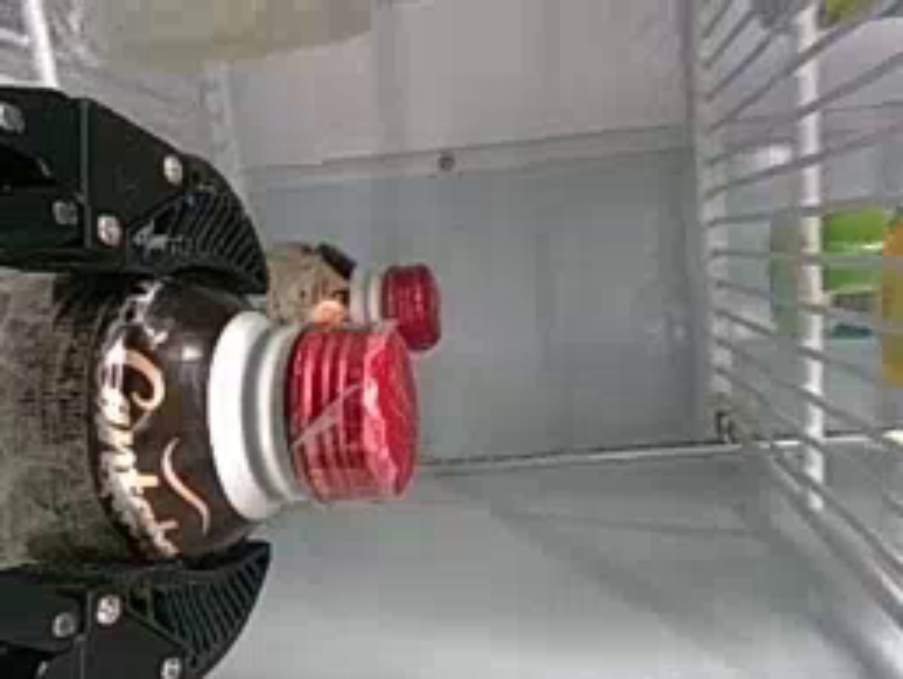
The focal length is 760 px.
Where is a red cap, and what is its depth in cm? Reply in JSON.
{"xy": [351, 390], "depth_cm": 15.6}
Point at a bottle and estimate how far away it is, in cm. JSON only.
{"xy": [113, 418], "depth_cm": 14.1}
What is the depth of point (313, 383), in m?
0.156
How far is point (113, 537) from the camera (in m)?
0.148
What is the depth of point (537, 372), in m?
0.480
